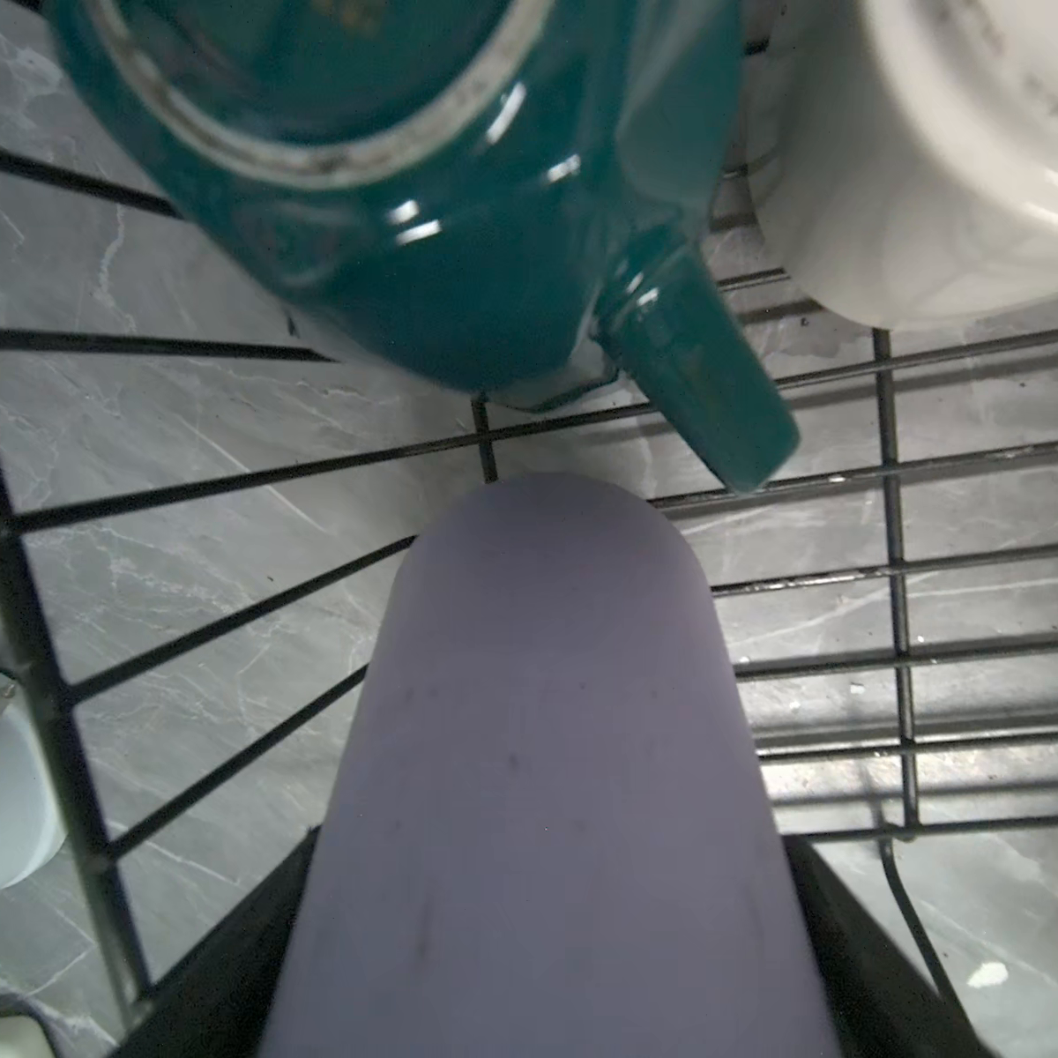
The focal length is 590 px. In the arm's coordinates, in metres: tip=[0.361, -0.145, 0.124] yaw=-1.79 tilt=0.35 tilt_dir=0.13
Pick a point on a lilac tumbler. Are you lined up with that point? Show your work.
Lilac tumbler: at (552, 750)
Where the gripper would land: (594, 650)
Gap right in the image ≈ 0.002 m
Gap up in the image ≈ 0.029 m (measured in the arm's xy plane; from this camera angle, the point appears below the landing spot)
Image right, in the arm's axes = (cos(yaw), sin(yaw)) = (cos(-1.79), sin(-1.79)) = (-0.217, -0.976)
Image up, in the arm's axes = (-sin(yaw), cos(yaw)) = (0.976, -0.217)
Move = gap right × image right + gap up × image up = 0.002 × (-0.217, -0.976) + 0.029 × (0.976, -0.217) = (0.028, -0.008) m
Goal = tip + move = (0.361, -0.145) + (0.028, -0.008) = (0.389, -0.153) m
Length of the move = √(0.028² + (-0.008)²) = 0.029 m
Lined up (within 0.02 m)? 0.029 ≥ 0.02, so no
